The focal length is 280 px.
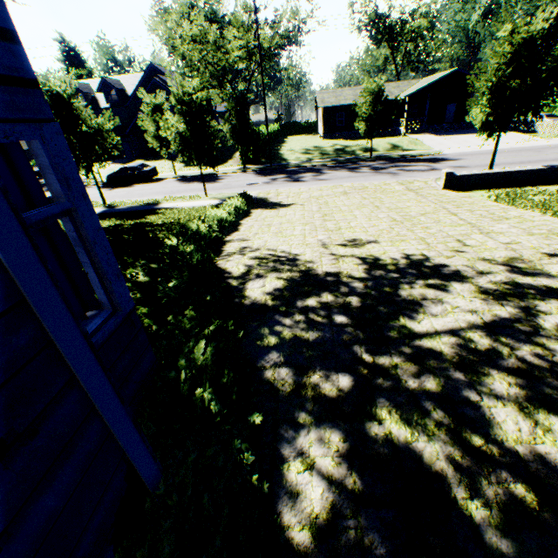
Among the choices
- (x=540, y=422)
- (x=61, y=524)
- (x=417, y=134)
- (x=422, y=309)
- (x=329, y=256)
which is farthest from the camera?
(x=417, y=134)

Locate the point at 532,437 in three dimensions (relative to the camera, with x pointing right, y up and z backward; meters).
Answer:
(2.50, -1.56, -2.75)

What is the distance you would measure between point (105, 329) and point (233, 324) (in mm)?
1977

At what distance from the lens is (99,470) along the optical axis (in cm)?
155

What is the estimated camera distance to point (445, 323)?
14.0 feet

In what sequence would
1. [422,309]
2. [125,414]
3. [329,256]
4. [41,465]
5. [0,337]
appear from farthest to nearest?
[329,256] > [422,309] > [125,414] > [41,465] > [0,337]

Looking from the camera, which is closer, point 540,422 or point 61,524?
point 61,524

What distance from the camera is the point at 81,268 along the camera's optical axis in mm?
2453

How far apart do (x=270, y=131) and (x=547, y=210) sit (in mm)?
37862

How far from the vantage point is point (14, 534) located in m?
1.10

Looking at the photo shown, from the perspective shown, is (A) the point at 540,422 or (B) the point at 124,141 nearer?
(A) the point at 540,422

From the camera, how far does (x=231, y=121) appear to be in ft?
84.1

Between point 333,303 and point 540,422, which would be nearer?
point 540,422

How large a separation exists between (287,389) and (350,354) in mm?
1038

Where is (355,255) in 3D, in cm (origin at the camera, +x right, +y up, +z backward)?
(183, 58, -670)

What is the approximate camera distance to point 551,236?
22.0ft

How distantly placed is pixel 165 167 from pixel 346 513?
125 ft

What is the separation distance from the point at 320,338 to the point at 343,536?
2328 mm

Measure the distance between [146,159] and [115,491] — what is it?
45.3 m

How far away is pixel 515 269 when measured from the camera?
5.43 meters

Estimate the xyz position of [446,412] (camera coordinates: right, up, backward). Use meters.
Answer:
(1.84, -1.46, -3.05)

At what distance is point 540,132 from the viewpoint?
3086 centimetres

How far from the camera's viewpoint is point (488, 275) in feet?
17.5
